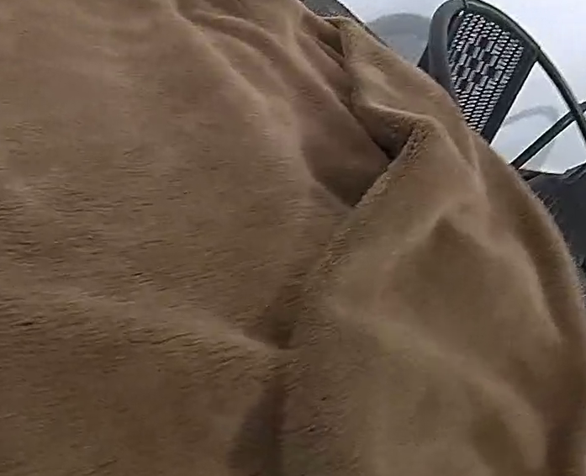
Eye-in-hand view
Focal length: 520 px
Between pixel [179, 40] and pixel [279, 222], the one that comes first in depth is pixel [279, 222].
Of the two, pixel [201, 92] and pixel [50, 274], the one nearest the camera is pixel [50, 274].
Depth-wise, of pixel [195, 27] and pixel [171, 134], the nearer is pixel [171, 134].
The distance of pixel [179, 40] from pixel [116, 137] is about 10.1 cm.
